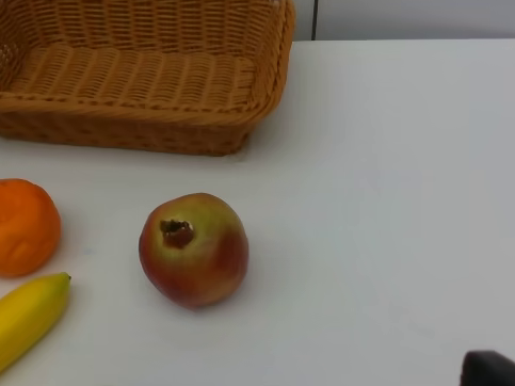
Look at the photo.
Q1. Hey, how wide's the apple?
A1. 0.070 m

Q2. distance camera the apple
A2. 0.397 m

